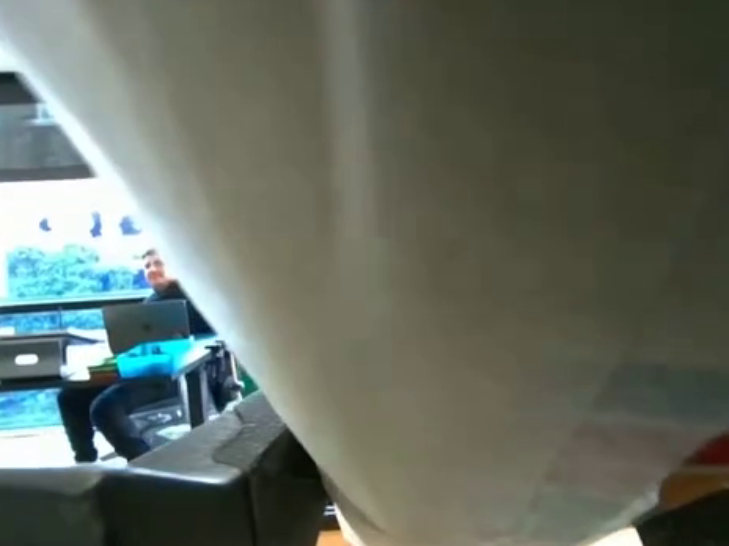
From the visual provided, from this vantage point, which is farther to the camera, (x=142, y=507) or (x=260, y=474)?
(x=260, y=474)

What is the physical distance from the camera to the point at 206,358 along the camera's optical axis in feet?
6.938

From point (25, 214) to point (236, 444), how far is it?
13.078 ft

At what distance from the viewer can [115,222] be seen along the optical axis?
3421mm

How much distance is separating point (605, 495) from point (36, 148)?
3694mm

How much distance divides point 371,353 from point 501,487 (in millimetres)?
27

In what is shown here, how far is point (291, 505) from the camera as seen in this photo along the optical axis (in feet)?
0.230

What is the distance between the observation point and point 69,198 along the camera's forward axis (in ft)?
11.231

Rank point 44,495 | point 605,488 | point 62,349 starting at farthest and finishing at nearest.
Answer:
point 62,349 → point 605,488 → point 44,495

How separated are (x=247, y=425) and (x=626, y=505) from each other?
51 millimetres

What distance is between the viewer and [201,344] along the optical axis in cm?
214.9

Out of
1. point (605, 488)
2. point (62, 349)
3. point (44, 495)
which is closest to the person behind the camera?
point (44, 495)

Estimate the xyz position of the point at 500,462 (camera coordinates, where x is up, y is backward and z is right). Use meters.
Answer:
(-0.023, -0.060, 0.017)

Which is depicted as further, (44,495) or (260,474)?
(260,474)

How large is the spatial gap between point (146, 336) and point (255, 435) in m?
2.137

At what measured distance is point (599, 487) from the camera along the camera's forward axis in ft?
0.199

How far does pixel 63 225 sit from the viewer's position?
343.2cm

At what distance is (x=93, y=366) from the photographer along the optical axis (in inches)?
73.03

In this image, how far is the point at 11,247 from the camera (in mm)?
3445

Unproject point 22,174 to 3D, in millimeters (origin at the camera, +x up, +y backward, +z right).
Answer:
(572, -3183, -1979)

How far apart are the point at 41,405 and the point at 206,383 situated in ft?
5.764

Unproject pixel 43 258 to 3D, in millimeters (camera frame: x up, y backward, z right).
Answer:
(93, -3446, -2023)

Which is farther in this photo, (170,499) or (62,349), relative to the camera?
(62,349)
